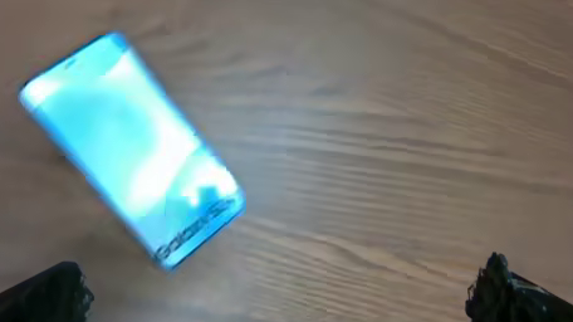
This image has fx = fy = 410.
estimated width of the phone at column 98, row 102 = 7.6 cm
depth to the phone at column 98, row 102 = 27.4 cm
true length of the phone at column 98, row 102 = 15.6 cm
